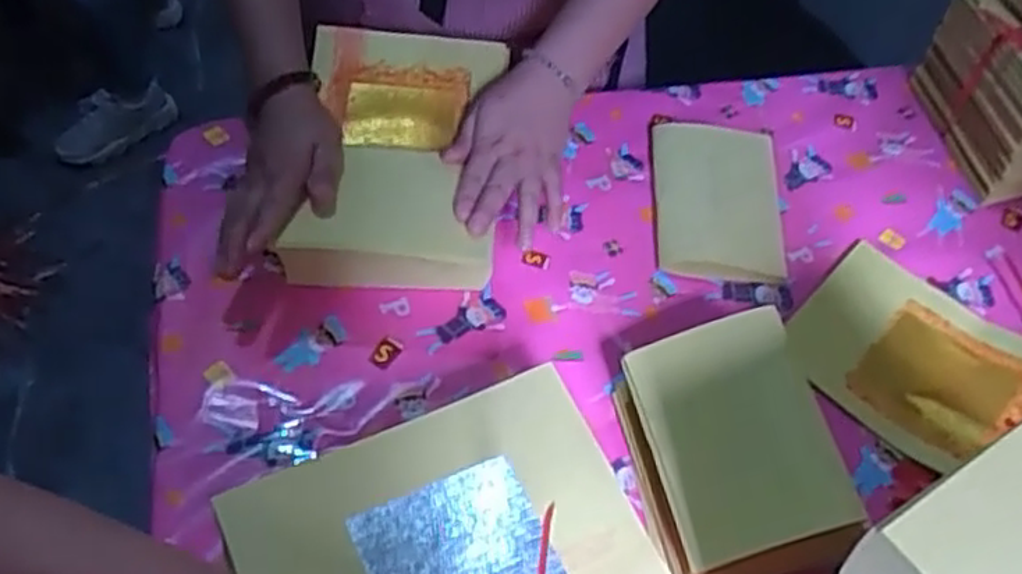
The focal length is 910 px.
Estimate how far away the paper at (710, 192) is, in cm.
81.1
